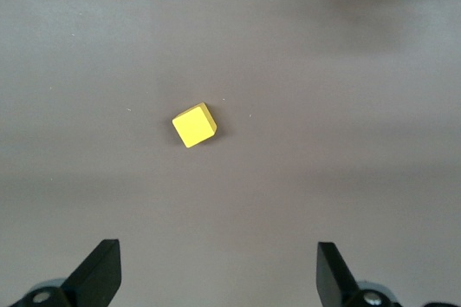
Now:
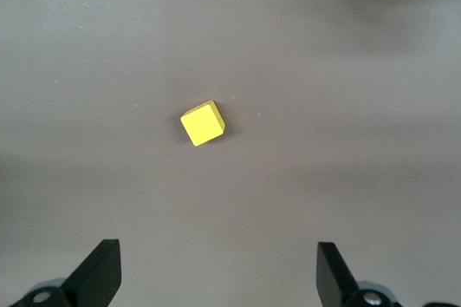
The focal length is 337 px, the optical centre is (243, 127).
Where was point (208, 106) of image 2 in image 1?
[199, 108]
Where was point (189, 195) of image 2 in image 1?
[184, 197]
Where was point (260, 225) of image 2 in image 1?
[255, 225]
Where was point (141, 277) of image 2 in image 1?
[139, 280]
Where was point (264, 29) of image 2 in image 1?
[252, 31]
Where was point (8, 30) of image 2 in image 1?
[3, 40]
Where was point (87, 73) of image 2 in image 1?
[80, 79]
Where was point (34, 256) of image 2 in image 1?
[33, 261]
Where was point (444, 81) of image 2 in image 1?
[431, 77]
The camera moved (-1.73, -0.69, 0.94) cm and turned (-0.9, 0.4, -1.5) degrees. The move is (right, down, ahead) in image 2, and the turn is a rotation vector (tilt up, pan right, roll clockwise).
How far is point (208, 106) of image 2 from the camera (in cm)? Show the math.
In image 1: (199, 108)
Lens distortion: small
With the camera's turn undone = (199, 108) rotated by (0.9, -0.4, 1.5) degrees = (197, 101)
Shift in x = 197 - 208 = -11 px
Pixels from centre = 197 - 243 = -46 px
Depth = (focal length * move right - pixels from centre * move ahead) / shift = (337 * (-1.73) - (-46) * 0.94) / (-11) = (-583.01 - (-43.24)) / (-11) = -539.77 / (-11) = 49.1 cm
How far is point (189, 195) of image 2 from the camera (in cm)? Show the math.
In image 1: (184, 197)
Lens distortion: small
With the camera's turn undone = (184, 197) rotated by (0.9, -0.4, 1.5) degrees = (180, 190)
Shift in x = 180 - 189 = -9 px, too small to triangulate
Estimated depth ≈ 57.8 cm
